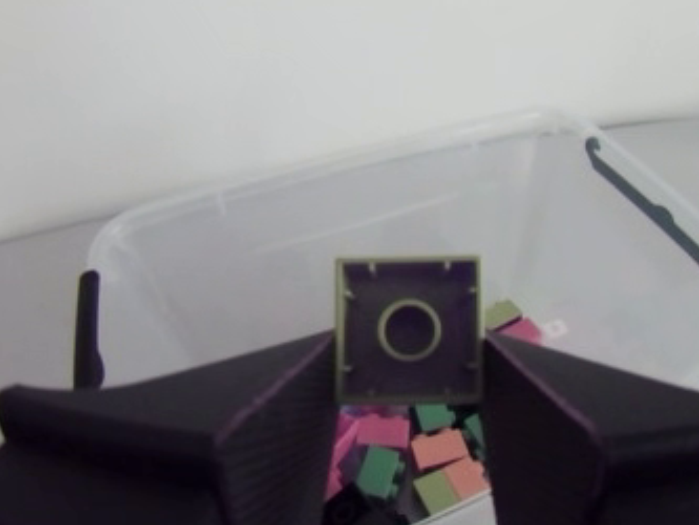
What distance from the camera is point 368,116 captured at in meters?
0.509

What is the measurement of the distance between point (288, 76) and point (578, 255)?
33.4cm

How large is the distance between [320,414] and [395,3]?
442 mm

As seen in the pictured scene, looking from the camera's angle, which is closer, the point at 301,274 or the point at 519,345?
the point at 519,345

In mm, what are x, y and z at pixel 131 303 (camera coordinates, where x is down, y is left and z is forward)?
(22, 106, 214)

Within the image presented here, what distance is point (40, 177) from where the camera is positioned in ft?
1.548

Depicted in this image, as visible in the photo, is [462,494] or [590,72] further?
[590,72]

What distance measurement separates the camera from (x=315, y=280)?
277 mm

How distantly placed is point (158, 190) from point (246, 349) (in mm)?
311

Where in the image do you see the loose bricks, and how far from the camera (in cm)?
[433, 460], 26.5 cm

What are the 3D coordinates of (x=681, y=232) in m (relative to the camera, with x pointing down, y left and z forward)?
(-0.012, -0.168, 0.200)

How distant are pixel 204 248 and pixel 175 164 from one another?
1.011 ft

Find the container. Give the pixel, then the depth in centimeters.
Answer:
[660,217], 21.2 centimeters

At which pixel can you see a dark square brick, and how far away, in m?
(410,326), 0.103 m

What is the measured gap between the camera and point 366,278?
0.106 metres

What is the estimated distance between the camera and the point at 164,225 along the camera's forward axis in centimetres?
22.4

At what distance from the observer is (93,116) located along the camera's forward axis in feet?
1.443

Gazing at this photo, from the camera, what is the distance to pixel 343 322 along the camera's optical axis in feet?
0.339

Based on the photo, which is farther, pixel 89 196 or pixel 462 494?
pixel 89 196

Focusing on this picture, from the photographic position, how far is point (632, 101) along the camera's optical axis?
0.557 m
